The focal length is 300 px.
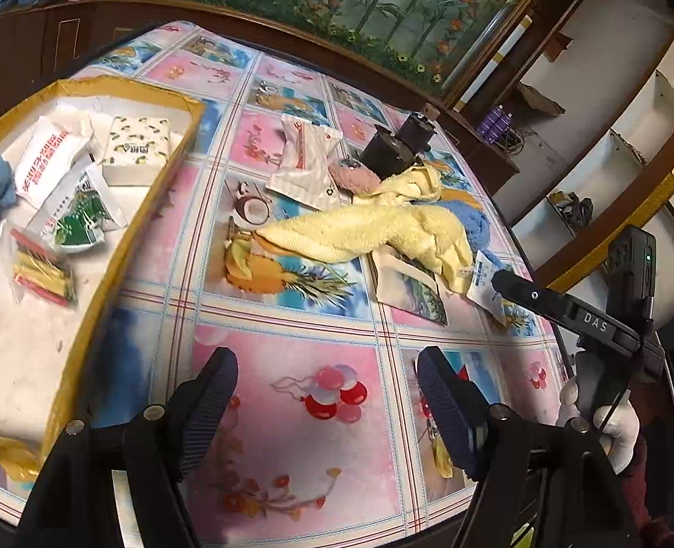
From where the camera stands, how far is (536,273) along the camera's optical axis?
4.084ft

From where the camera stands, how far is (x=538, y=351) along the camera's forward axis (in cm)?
34.1

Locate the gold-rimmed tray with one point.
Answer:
(164, 156)

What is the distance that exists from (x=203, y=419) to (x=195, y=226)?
160 mm

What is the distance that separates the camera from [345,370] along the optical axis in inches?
7.70

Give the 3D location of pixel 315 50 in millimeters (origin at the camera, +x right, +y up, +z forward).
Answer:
(-84, 961, 1041)

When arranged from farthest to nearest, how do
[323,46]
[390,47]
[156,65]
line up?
[390,47] → [323,46] → [156,65]

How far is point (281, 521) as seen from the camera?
0.118m

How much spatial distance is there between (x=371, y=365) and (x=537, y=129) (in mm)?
1953

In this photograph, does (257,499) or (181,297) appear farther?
(181,297)

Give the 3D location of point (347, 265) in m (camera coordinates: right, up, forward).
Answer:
(0.009, 0.007, 0.256)

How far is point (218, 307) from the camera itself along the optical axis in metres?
0.176

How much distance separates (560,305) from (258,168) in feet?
0.934

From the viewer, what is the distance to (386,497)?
0.152m

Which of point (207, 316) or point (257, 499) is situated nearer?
point (257, 499)

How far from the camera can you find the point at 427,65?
121.5cm

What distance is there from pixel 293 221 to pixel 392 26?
1419mm

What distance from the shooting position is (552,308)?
0.179 m
